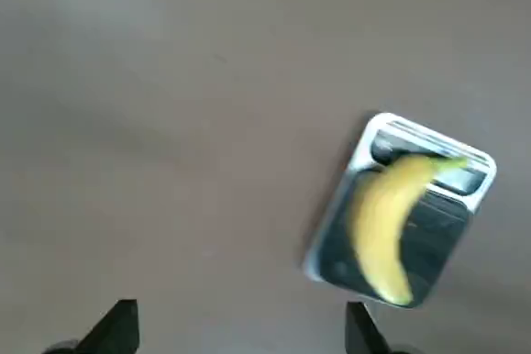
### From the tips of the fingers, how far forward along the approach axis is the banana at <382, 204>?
About 21.2 centimetres, forward only.

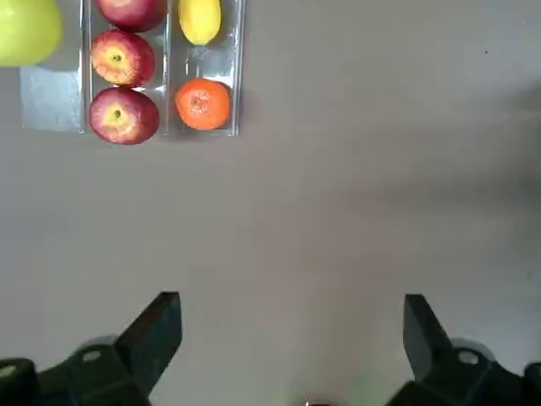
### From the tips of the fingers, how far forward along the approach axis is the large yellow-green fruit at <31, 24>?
About 26.1 centimetres, forward only.

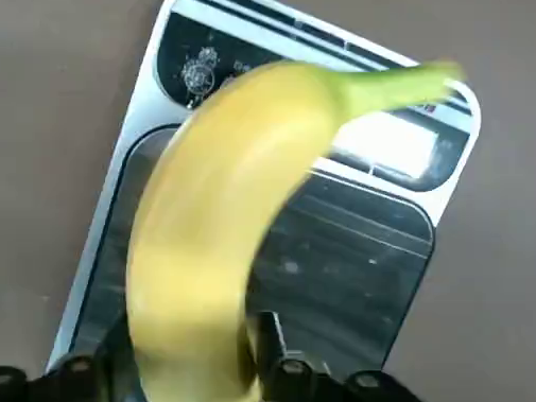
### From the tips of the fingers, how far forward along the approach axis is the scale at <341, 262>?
About 3.2 centimetres, forward only.

